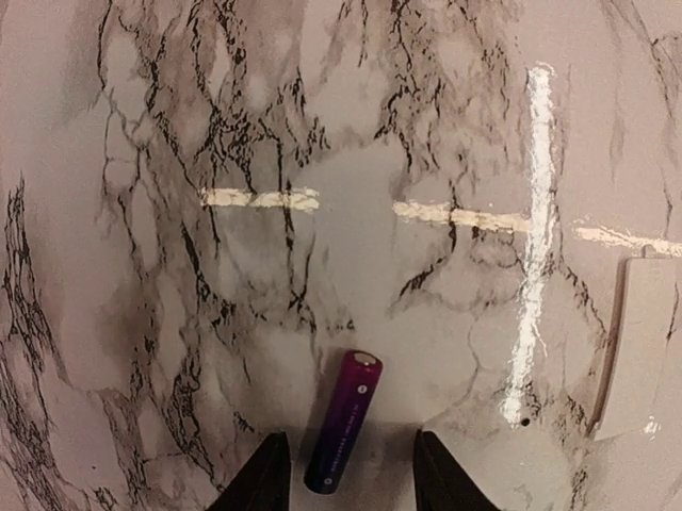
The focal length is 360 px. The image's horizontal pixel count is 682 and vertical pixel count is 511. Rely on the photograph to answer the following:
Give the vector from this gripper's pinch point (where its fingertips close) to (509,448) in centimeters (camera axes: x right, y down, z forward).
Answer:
(5.0, 0.5, 0.1)

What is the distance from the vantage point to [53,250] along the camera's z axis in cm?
9.1

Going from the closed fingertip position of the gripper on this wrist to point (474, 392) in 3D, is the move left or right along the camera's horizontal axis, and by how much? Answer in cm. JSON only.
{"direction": "right", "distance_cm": 3.5}

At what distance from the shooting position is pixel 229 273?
90 mm

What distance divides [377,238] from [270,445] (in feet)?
0.20

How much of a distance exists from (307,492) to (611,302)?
0.363 feet

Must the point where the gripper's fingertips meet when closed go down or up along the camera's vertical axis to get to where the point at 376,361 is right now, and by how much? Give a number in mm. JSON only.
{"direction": "up", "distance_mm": 28}

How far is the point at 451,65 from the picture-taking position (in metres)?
0.08

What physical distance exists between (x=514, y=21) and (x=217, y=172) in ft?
0.31

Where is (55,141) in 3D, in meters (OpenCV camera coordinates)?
(-0.096, -0.040, 0.087)

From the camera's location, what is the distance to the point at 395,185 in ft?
0.28

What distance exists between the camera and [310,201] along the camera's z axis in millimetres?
88

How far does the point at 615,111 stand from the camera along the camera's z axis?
0.08 m

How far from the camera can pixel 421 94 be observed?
0.08m

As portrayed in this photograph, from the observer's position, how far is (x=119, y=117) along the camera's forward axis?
8.6 cm

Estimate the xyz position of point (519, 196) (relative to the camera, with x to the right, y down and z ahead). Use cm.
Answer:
(4.5, -1.7, 8.6)

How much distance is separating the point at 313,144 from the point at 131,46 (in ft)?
0.23

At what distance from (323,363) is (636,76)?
13.3cm

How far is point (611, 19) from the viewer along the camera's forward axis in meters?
0.08

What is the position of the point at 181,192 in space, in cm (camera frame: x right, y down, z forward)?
(-4.4, -1.9, 8.8)

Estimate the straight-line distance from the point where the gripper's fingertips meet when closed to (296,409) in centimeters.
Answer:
2.0

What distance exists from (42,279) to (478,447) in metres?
0.15
